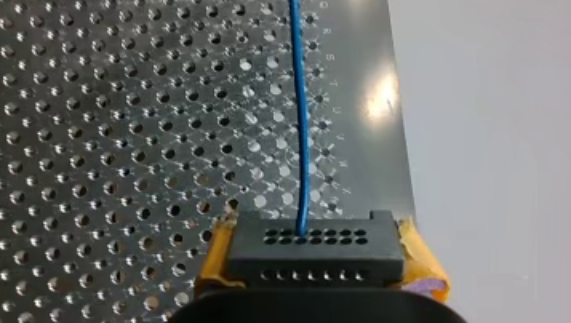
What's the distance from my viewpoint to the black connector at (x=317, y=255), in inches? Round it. Roughly 4 in from the viewpoint.
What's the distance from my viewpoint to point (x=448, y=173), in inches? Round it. Roughly 14 in from the viewpoint.
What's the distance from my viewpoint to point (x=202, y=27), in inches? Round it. Roughly 14 in from the viewpoint.
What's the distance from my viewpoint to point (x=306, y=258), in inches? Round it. Roughly 4 in from the viewpoint.
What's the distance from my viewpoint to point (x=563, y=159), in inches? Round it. Roughly 15 in from the viewpoint.
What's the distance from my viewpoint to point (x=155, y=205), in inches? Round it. Roughly 13 in from the viewpoint.
